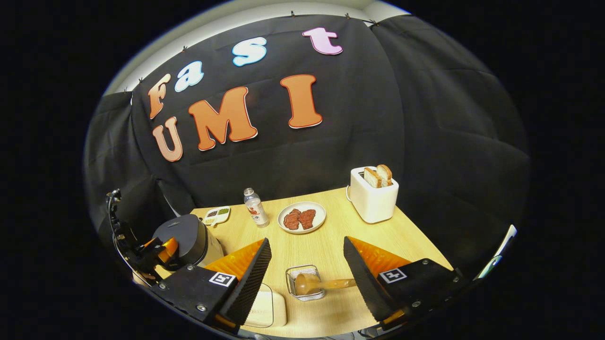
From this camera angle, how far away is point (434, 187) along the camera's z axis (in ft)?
1.823

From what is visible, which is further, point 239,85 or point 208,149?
point 208,149

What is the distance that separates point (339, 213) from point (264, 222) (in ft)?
0.986

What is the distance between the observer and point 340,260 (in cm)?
34.7

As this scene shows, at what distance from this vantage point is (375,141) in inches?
27.75

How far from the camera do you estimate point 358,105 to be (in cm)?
63.4

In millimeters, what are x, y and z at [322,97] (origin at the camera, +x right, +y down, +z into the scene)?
(82, -393, 619)

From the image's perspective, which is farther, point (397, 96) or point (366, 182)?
point (397, 96)

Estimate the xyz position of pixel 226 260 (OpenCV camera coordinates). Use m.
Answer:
(-0.060, 0.077, 0.087)

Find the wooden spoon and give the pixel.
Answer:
(321, 284)

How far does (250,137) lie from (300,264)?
2.077ft

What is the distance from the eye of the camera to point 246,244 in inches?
18.57

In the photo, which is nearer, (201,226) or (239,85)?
(201,226)

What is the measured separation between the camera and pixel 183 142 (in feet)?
2.048

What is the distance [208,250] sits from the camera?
29.4 cm

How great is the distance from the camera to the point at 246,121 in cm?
64.4

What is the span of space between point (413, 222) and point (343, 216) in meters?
0.556

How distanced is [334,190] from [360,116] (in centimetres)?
43.6
